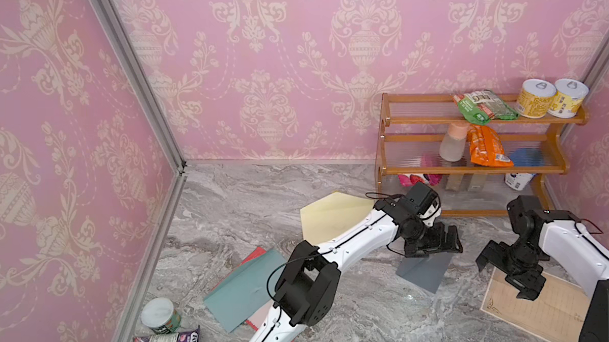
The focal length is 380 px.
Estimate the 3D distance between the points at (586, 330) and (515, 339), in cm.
40.9
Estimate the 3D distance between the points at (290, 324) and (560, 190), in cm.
95.9
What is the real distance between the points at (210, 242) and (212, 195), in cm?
16.9
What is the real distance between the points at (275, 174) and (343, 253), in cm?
60.9
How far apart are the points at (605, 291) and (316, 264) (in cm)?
41.9
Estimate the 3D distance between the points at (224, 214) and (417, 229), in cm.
56.7
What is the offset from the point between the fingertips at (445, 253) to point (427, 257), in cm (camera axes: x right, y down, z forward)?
-4.0, 1.4, 2.2
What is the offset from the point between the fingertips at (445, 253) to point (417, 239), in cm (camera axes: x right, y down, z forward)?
-8.9, -4.4, -9.6
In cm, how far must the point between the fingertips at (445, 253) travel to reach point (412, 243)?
13.9
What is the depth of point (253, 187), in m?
1.167
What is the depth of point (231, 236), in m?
1.054
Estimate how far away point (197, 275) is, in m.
0.977
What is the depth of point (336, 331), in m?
0.885
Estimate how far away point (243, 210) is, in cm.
111.0
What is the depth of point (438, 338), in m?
0.875
